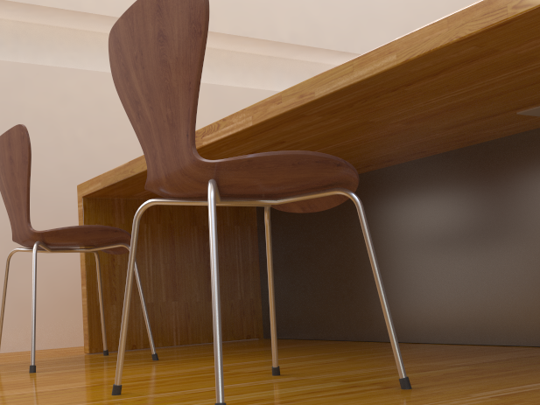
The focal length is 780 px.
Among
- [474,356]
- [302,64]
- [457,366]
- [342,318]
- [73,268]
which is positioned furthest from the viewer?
[302,64]

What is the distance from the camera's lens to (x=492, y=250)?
211 cm

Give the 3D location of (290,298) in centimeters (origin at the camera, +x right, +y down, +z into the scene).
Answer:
(8, 37, 293)

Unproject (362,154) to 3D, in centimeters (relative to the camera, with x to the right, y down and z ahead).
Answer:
(26, -14, 223)

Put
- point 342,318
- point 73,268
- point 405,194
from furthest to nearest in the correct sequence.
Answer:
point 73,268
point 342,318
point 405,194

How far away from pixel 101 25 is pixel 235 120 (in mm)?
2052

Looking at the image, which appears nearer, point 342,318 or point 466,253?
point 466,253

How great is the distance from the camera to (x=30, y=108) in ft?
10.8

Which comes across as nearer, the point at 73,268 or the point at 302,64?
the point at 73,268

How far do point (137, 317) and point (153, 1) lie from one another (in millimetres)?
1714

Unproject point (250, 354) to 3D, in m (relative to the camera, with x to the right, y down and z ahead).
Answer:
(-0.06, 0.45, 2.27)

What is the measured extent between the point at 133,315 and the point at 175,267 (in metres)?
0.25

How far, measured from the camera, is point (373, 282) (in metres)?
2.53

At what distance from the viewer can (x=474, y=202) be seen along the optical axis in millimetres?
2170

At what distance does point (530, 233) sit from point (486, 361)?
47cm

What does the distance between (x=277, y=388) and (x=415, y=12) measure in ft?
11.8

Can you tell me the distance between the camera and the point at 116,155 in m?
3.48

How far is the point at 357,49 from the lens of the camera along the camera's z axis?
4.33 metres

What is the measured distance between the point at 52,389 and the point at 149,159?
561mm

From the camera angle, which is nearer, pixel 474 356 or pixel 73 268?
pixel 474 356

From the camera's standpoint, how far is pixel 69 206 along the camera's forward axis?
3330mm

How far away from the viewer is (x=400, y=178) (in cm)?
243

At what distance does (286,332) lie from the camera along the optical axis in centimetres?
295
